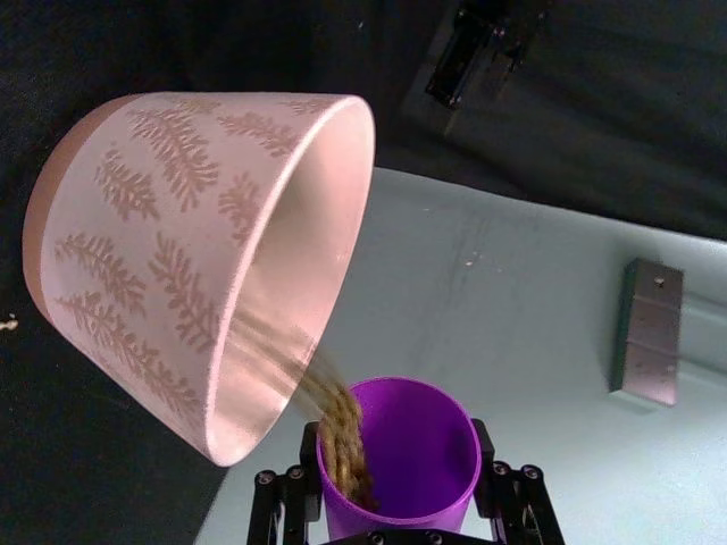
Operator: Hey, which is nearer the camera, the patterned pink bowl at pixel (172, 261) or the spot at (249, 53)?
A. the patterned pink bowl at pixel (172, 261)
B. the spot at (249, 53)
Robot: A
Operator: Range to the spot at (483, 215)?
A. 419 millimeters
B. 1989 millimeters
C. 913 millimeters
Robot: C
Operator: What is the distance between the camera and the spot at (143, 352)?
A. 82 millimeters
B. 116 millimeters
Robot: B
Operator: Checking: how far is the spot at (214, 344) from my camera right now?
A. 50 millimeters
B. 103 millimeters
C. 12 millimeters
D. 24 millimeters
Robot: B
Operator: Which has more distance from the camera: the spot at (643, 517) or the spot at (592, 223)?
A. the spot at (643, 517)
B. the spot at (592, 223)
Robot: B
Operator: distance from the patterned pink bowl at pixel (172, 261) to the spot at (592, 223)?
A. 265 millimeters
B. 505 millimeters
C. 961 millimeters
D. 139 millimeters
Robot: C
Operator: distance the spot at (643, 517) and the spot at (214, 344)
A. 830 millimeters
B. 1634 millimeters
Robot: A
